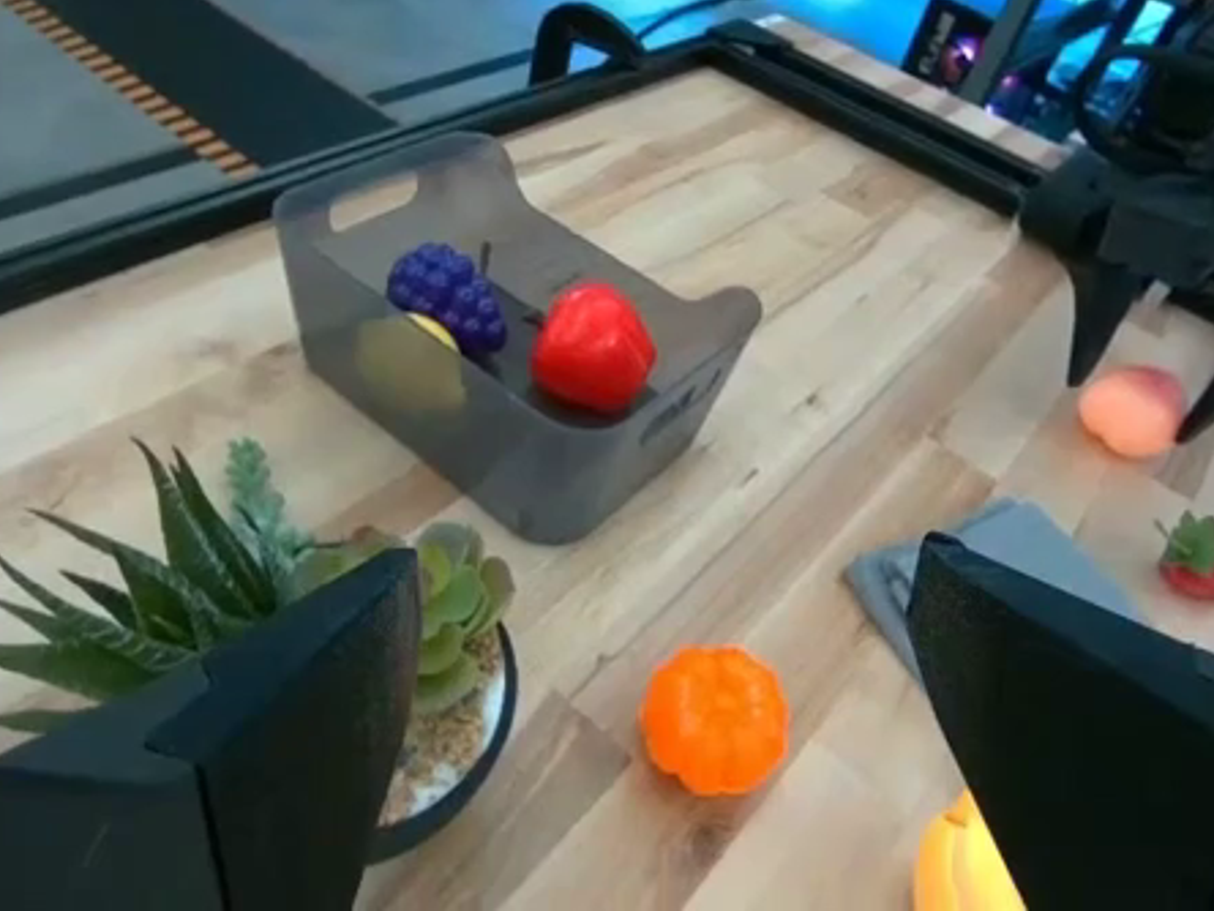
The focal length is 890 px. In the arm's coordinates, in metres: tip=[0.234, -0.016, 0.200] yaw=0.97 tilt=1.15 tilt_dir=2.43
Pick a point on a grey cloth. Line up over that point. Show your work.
Grey cloth: at (1010, 530)
Going straight down, the gripper lands: below the image
Error right in the image: about 0.245 m
Error up in the image: about 0.201 m
Image right, in the arm's axes = (cos(yaw), sin(yaw)) = (cos(0.97), sin(0.97)) = (0.565, 0.825)
Image up, in the arm's axes = (-sin(yaw), cos(yaw)) = (-0.825, 0.565)
Move = error right * image right + error up * image up = 0.245 * (0.565, 0.825) + 0.201 * (-0.825, 0.565) = (-0.027, 0.316) m
Target = tip + move = (0.234, -0.016) + (-0.027, 0.316) = (0.207, 0.300) m
Length of the move = sqrt((-0.027)^2 + 0.316^2) = 0.317 m
Lined up before moving (within 0.02 m)? 0.317 >= 0.02, so no
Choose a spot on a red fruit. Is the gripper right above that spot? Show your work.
Red fruit: at (1204, 560)
Going straight down, the gripper lands: below the image
Error right in the image: about 0.334 m
Error up in the image: about 0.187 m
Image right, in the arm's axes = (cos(yaw), sin(yaw)) = (cos(0.97), sin(0.97)) = (0.565, 0.825)
Image up, in the arm's axes = (-sin(yaw), cos(yaw)) = (-0.825, 0.565)
Move = error right * image right + error up * image up = 0.334 * (0.565, 0.825) + 0.187 * (-0.825, 0.565) = (0.034, 0.381) m
Target = tip + move = (0.234, -0.016) + (0.034, 0.381) = (0.268, 0.365) m
Length of the move = sqrt(0.034^2 + 0.381^2) = 0.383 m
Lined up (within 0.02 m)? 0.383 >= 0.02, so no
